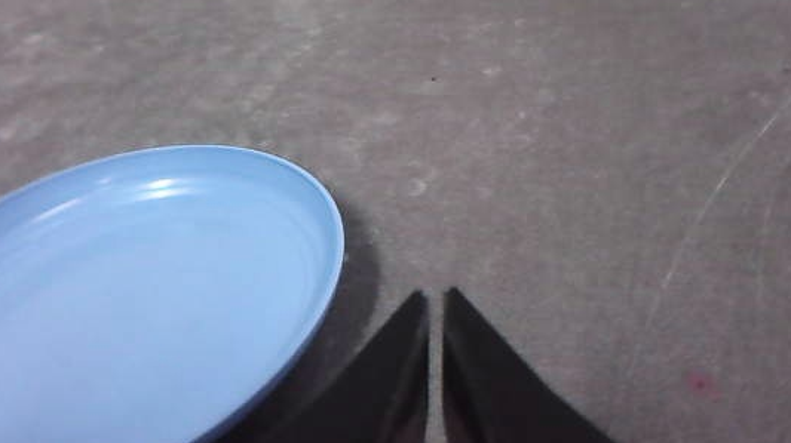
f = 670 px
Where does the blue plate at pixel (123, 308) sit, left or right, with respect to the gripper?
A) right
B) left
B
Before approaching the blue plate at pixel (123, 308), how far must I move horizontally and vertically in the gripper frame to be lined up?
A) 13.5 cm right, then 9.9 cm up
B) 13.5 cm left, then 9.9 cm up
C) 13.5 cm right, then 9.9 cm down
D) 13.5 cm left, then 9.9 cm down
D
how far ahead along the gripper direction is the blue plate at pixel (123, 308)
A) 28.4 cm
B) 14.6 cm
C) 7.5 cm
B
